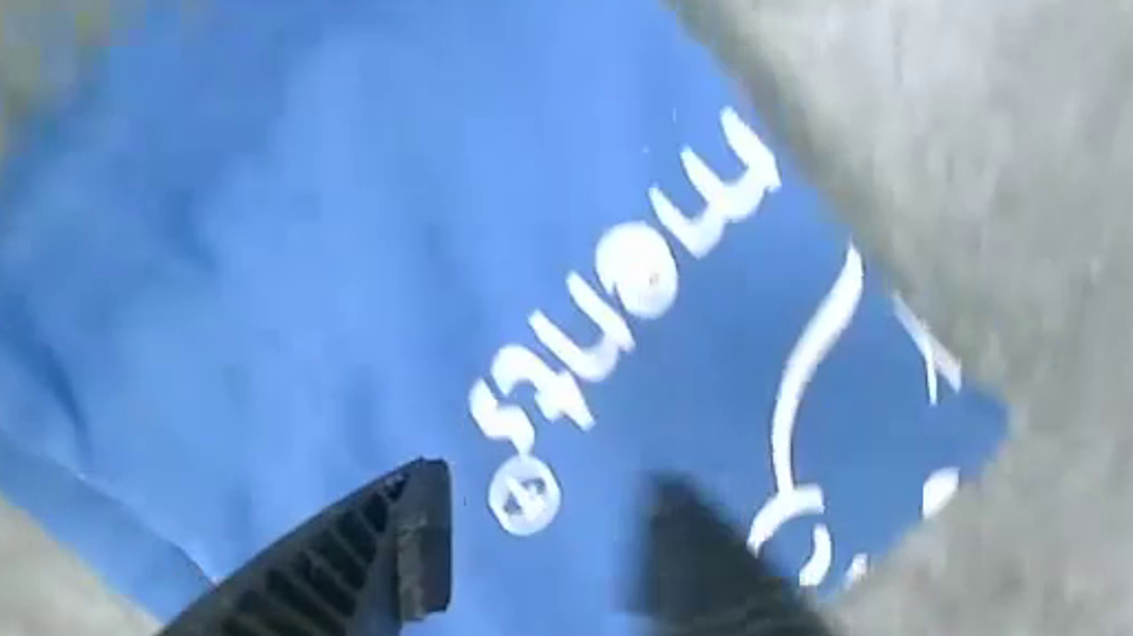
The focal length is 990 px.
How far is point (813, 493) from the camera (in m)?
0.211
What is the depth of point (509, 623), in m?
0.217
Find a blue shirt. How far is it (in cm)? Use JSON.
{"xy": [347, 175], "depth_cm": 18.5}
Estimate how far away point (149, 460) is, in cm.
19.9
